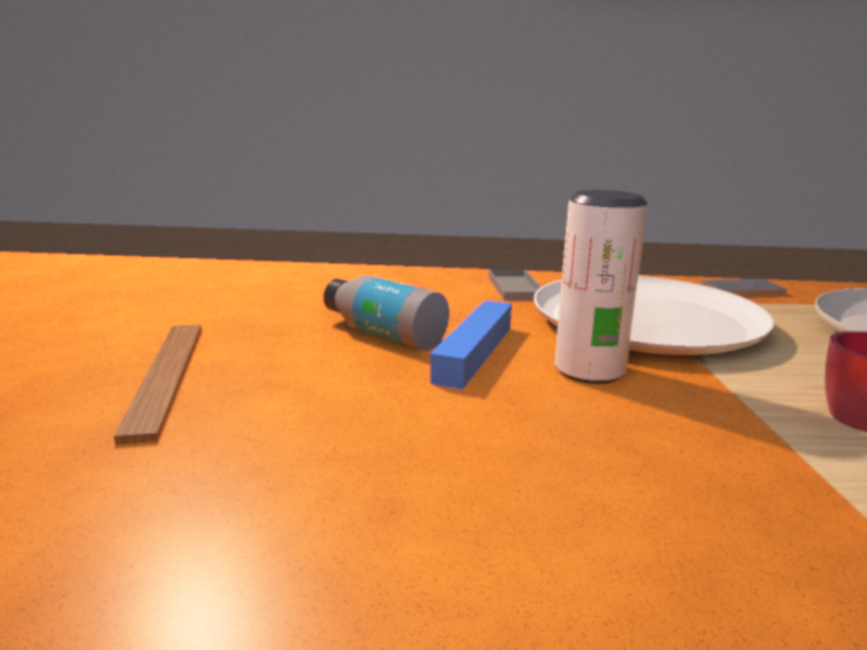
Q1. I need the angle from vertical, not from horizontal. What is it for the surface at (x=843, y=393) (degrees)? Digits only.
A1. 11

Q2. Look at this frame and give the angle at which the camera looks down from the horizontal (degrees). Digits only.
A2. 19

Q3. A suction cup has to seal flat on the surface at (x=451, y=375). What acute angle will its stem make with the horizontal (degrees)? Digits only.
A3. 0

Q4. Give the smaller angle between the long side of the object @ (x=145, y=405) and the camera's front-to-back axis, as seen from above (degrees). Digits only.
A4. 11

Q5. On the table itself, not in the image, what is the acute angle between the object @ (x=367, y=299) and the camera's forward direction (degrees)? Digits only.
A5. 52

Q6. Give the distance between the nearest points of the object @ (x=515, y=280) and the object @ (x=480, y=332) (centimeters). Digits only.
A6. 8

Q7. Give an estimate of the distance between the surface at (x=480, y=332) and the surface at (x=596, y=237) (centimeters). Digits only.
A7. 12

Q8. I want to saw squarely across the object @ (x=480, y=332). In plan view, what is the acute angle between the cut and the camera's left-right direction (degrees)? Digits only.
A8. 20

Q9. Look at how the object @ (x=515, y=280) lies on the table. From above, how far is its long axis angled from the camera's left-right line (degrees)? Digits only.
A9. 84

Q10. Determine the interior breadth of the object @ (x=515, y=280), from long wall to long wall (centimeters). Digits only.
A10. 4

